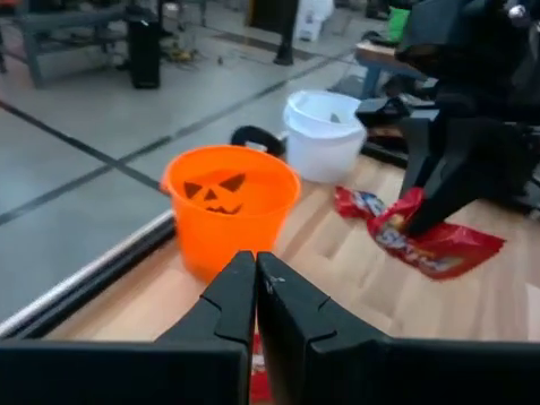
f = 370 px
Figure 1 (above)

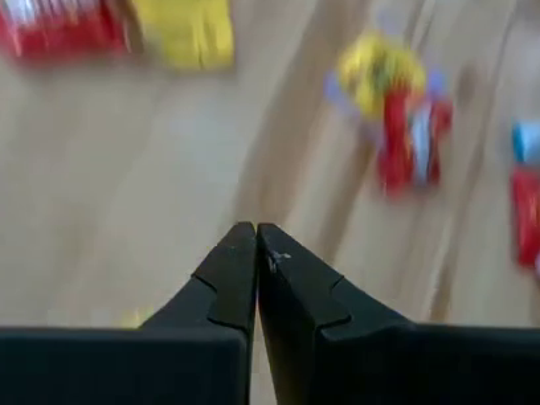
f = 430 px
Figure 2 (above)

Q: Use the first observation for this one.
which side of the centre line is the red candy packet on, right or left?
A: right
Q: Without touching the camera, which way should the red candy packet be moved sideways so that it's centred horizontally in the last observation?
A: left
